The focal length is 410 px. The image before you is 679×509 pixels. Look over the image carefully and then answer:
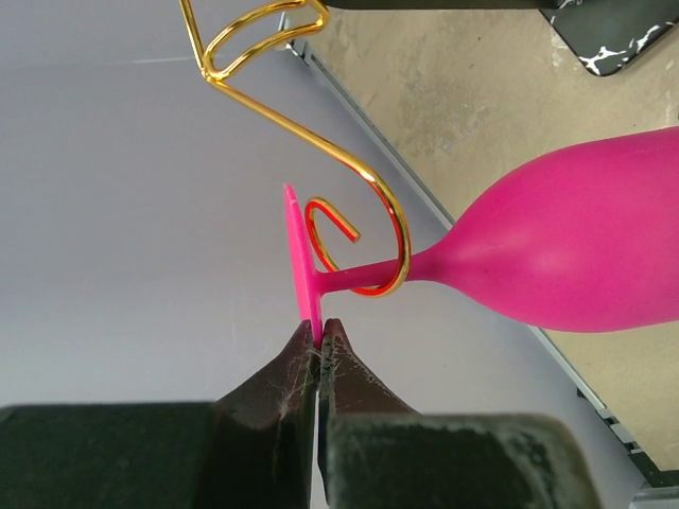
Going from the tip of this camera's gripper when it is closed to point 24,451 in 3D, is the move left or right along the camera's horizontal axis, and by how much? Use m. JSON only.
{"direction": "left", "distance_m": 0.016}

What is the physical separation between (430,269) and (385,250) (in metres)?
0.345

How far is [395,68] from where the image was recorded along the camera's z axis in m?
0.467

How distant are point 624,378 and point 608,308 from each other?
32.9cm

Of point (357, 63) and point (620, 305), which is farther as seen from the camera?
point (357, 63)

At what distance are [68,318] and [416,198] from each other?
0.400m

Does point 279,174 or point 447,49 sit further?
point 279,174

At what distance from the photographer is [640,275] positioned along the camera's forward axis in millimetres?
131

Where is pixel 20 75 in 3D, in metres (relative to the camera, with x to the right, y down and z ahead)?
(-0.355, -0.200, 0.447)

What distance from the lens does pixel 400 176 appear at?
1.804ft

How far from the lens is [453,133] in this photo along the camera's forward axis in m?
0.440

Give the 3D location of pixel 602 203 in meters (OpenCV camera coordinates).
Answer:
(0.083, -0.018, 0.132)

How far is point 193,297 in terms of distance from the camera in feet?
1.275

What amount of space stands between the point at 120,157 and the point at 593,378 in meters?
0.549

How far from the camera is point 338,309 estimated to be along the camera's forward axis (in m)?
0.437

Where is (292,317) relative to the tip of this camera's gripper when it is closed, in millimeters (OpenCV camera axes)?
(-44, 35, 265)

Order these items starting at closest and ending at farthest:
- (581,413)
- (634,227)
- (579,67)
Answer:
(634,227) → (579,67) → (581,413)

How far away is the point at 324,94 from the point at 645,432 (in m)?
0.563

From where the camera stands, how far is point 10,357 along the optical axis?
312 millimetres

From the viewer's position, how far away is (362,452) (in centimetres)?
3.1

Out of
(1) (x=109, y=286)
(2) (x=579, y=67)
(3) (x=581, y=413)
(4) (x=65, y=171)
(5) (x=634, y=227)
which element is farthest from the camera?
(3) (x=581, y=413)

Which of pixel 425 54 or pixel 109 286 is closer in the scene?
pixel 109 286

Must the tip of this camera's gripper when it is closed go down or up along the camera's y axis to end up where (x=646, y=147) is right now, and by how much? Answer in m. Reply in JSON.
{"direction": "up", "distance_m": 0.063}

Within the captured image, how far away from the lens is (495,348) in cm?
47.3

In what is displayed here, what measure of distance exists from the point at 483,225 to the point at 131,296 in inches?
13.04

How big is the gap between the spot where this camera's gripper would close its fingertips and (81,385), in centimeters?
27.2

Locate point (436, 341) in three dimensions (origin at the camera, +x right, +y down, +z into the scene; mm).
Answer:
(100, 92, 452)
